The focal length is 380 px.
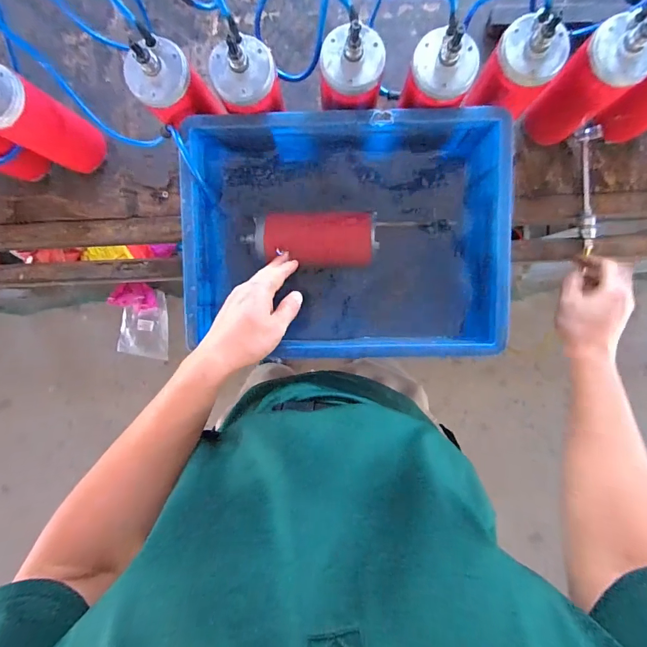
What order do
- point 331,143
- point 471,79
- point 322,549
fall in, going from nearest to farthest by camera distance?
point 322,549
point 471,79
point 331,143

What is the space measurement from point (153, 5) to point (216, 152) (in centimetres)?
32.8

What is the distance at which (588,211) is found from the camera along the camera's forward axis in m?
0.58

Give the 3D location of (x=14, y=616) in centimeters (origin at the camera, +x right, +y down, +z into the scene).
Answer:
(-20.6, 19.5, 25.3)

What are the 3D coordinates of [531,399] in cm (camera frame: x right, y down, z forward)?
(69.1, 25.3, 126.3)

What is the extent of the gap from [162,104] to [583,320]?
57.3 centimetres

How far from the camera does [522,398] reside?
4.200ft

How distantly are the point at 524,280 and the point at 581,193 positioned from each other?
2.627ft

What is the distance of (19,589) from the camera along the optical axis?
27.7 centimetres

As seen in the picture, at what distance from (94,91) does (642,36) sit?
0.74 meters

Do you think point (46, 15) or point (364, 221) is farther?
point (46, 15)

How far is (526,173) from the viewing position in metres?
0.61

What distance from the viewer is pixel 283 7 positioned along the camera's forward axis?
1.917 feet

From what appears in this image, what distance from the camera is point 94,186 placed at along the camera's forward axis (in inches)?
24.65

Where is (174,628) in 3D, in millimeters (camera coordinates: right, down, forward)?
(-77, 157, 196)

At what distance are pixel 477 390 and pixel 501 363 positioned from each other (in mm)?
147

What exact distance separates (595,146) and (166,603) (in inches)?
29.61

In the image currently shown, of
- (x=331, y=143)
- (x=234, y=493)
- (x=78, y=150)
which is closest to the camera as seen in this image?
(x=234, y=493)

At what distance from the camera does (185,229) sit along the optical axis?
47.0cm

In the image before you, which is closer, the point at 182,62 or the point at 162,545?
the point at 162,545

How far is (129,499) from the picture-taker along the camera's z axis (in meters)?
0.36

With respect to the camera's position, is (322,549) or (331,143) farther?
(331,143)

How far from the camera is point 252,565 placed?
226mm
